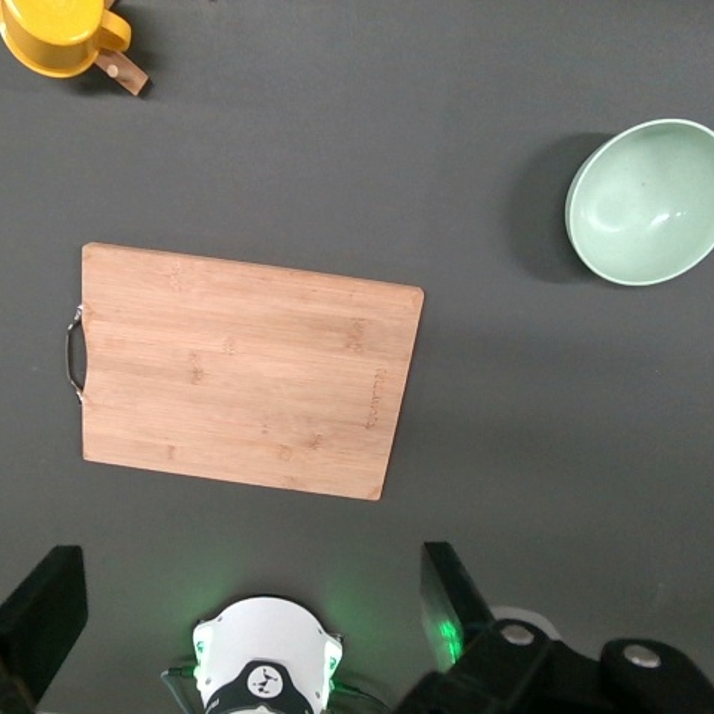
- In the tool frame, what's the up-or-down component of the offset to the wooden cutting board at (243,372) from the tool axis in metres? Just the number. Count up as positive.
= 0.015
- Where's the wooden cutting board at (243,372) relative to the claw, left or right?
= left
- Depth reading at the wooden cutting board at (243,372) in metres? Just the number.
= 0.588
